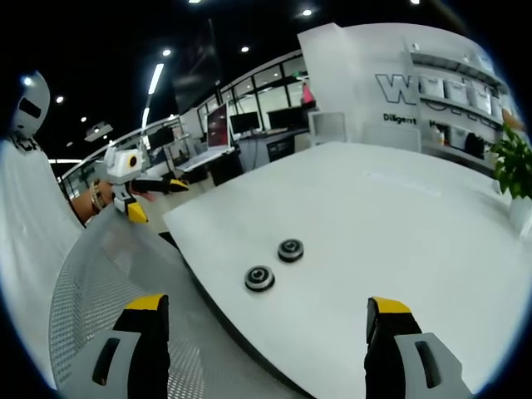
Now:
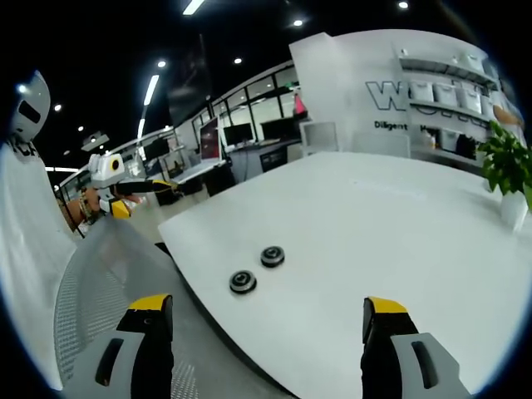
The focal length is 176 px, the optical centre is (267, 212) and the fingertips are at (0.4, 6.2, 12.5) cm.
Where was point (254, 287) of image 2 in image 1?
[272, 285]
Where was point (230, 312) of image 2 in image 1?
[245, 310]
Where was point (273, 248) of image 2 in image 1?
[292, 241]
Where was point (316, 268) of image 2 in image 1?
[336, 263]
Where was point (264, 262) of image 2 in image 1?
[282, 256]
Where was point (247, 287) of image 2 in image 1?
[264, 284]
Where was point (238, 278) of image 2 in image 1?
[255, 274]
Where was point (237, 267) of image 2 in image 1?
[253, 262]
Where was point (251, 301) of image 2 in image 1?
[268, 299]
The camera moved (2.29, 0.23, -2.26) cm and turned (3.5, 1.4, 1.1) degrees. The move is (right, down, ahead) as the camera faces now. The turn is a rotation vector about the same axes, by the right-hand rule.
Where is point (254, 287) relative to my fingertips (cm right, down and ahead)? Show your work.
Same point in image 1: (272, 285)
Lens distortion: too large to triangulate
Depth: about 26.3 cm
Right of the camera: about -2.2 cm
Down from the camera: about 12.0 cm
Offset = (right, down, depth) - fingertips = (-2.2, 12.0, 26.3) - (0.4, 6.2, 12.5) = (-2.6, 5.8, 13.8) cm
Would closing now pinch that exact spot? no
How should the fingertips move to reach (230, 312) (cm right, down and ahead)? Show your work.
Same point in image 1: (245, 310)
Lens distortion: too large to triangulate
Depth: about 23.1 cm
Right of the camera: about -5.6 cm
Down from the camera: about 15.0 cm
Offset = (right, down, depth) - fingertips = (-5.6, 15.0, 23.1) - (0.4, 6.2, 12.5) = (-6.0, 8.8, 10.6) cm
Would closing now pinch that exact spot? no
